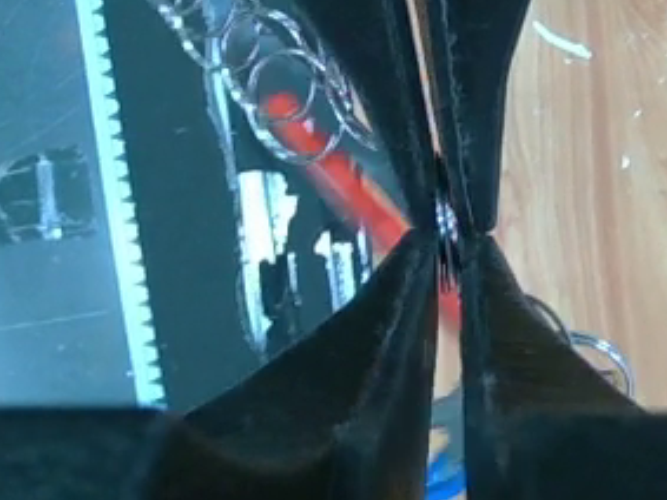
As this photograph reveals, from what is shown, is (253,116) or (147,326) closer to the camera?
(253,116)

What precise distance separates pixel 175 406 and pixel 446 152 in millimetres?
412

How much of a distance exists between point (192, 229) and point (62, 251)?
68 millimetres

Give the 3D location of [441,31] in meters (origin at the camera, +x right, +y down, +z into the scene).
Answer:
(0.013, -0.027, 0.110)

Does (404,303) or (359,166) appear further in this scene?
(359,166)

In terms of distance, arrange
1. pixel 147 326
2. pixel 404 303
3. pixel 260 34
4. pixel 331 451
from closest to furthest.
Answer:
pixel 331 451, pixel 404 303, pixel 260 34, pixel 147 326

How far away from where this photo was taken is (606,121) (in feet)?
1.509

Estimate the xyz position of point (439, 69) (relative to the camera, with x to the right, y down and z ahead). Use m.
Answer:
(0.014, -0.024, 0.118)

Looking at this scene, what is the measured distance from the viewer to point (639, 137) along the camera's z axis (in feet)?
1.509

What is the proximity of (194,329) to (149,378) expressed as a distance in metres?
0.037

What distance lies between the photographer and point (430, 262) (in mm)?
133

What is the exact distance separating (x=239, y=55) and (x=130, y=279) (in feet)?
0.430

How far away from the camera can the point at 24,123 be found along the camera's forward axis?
495 millimetres

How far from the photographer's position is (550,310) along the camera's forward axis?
48.5 cm

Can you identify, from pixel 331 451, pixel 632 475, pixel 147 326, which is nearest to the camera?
pixel 632 475

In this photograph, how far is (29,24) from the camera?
19.00 inches

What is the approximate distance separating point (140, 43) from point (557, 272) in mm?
246

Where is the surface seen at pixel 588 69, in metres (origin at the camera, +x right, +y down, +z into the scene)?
(0.131, -0.092, 0.455)

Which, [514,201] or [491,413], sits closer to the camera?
[491,413]

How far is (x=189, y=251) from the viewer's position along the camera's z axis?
50.1 cm

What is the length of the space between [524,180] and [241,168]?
147mm

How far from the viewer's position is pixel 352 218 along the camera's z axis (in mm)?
488

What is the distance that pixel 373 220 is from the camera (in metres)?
0.487
